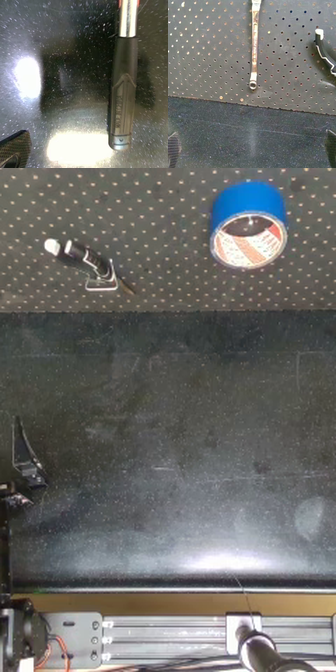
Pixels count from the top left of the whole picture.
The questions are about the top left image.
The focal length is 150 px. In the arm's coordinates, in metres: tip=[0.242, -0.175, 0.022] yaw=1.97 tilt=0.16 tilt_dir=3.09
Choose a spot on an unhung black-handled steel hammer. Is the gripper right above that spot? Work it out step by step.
Unhung black-handled steel hammer: pixel (122, 93)
Where the gripper would land: (101, 119)
Error right in the picture ≈ 0.012 m
Error up in the picture ≈ 0.024 m
Picture right, in the arm's axes = (cos(yaw), sin(yaw)) = (cos(1.97), sin(1.97)) = (-0.389, 0.921)
Picture up, in the arm's axes = (-sin(yaw), cos(yaw)) = (-0.921, -0.389)
Move = error right × picture right + error up × picture up = 0.012 × (-0.389, 0.921) + 0.024 × (-0.921, -0.389) = (-0.027, 0.002) m
Goal = tip + move = (0.242, -0.175) + (-0.027, 0.002) = (0.215, -0.173) m
Distance to move = √((-0.027)² + 0.002²) = 0.027 m
Lined up (within 0.02 m)? 0.027 ≥ 0.02, so no
